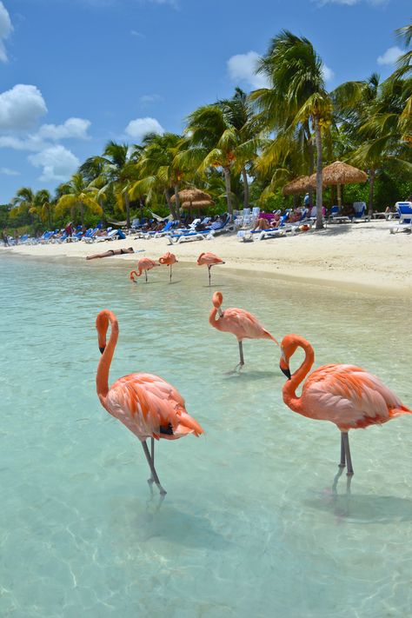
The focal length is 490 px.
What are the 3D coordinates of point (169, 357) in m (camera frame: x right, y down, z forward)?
(-0.58, 0.78, 7.80)

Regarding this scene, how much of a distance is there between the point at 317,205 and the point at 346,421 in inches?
828

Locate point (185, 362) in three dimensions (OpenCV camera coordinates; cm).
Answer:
(-32, 83, 752)

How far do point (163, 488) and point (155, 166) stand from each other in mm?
34684

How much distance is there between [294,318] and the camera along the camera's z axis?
10195 millimetres

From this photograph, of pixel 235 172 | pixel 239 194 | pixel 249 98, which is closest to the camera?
pixel 249 98

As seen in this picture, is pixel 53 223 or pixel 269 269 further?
pixel 53 223

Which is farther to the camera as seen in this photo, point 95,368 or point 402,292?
point 402,292

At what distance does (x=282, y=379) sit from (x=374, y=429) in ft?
5.95

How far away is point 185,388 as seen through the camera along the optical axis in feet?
21.1

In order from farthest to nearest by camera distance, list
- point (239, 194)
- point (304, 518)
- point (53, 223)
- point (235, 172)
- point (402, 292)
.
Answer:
point (53, 223) > point (239, 194) > point (235, 172) > point (402, 292) > point (304, 518)

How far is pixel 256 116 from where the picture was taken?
26531 millimetres

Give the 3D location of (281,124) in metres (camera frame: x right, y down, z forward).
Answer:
(3.93, -9.64, 25.39)

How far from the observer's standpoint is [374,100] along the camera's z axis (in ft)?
89.7

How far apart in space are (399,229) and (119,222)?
35747 millimetres

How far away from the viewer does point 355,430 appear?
5.17m

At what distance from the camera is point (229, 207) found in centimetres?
3052

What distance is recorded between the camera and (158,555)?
3.39 metres

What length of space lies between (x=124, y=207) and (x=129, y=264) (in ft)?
98.4

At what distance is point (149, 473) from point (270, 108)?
23.5 meters

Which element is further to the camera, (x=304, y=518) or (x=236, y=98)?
(x=236, y=98)

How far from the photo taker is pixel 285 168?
118 feet

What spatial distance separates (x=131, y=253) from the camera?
30500 mm
